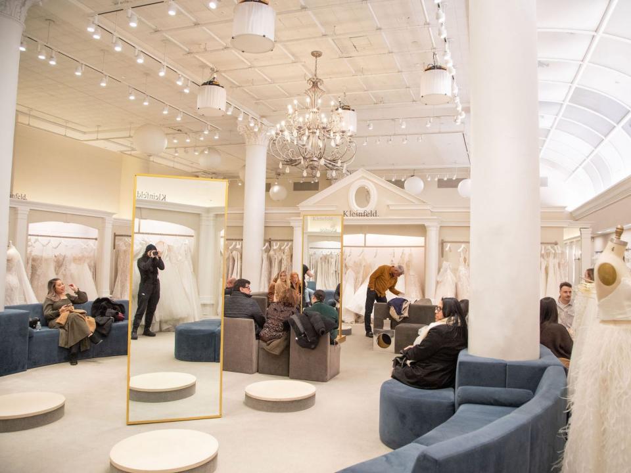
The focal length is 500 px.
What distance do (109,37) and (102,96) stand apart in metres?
3.45

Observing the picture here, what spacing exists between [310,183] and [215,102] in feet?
39.6

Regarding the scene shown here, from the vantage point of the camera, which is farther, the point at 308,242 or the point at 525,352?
the point at 308,242

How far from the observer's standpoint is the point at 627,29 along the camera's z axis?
7020mm

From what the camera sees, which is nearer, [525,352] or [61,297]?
[525,352]

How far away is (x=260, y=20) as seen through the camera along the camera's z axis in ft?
16.1

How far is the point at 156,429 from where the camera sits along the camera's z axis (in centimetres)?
417

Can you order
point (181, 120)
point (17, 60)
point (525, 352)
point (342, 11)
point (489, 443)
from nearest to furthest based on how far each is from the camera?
point (489, 443)
point (525, 352)
point (17, 60)
point (342, 11)
point (181, 120)

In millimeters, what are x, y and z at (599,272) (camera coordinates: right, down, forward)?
(1601, 202, 2807)

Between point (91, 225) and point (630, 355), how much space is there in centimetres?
1209

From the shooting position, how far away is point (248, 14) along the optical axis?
193 inches

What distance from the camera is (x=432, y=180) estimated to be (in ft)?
58.1

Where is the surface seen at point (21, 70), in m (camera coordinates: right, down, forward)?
(-5.70, -3.22, 9.66)

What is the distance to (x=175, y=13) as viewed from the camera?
6590mm

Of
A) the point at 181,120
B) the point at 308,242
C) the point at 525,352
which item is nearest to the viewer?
the point at 525,352

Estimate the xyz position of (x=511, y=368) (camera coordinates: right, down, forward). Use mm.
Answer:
(1404, 943, 3566)

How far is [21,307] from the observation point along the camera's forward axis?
6.88 metres

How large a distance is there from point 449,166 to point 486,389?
45.0 ft

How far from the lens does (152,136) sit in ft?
29.6

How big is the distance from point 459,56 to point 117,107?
7.87m

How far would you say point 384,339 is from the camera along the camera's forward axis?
8141mm

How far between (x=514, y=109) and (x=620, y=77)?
234 inches

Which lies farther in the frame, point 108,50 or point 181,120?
point 181,120
